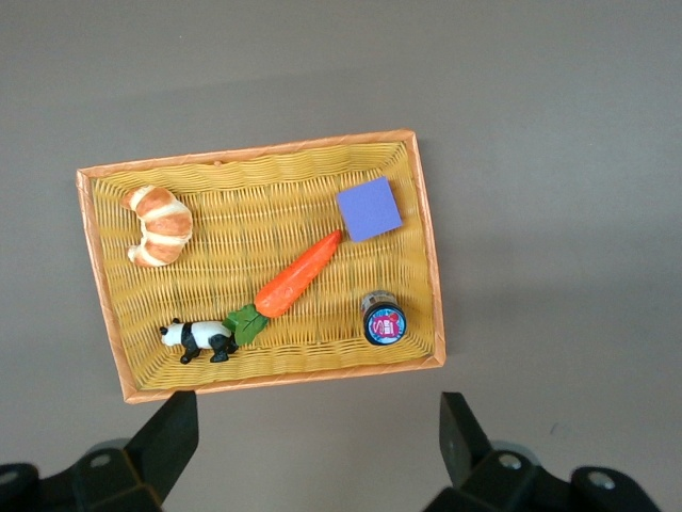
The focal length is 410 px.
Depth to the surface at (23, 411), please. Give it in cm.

54.9 cm

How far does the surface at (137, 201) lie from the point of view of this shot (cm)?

48.9 cm

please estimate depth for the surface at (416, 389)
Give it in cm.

55.8 cm

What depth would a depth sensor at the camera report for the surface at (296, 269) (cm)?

50.4 cm

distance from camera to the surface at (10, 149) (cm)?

52.0 cm

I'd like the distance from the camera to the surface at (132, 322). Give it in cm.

51.2 cm

